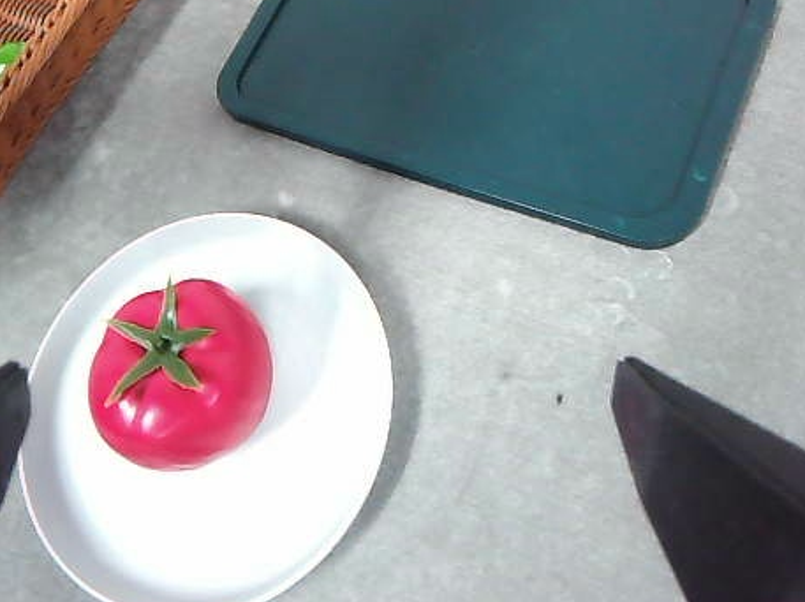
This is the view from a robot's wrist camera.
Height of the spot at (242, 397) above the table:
4.8cm.
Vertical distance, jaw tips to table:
24.0cm.
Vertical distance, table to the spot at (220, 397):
5.6cm.
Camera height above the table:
35.9cm.
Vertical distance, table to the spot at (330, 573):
0.0cm.
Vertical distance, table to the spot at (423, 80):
0.0cm.
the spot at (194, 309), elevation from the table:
6.1cm.
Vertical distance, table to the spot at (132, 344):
6.3cm.
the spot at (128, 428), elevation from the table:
6.2cm.
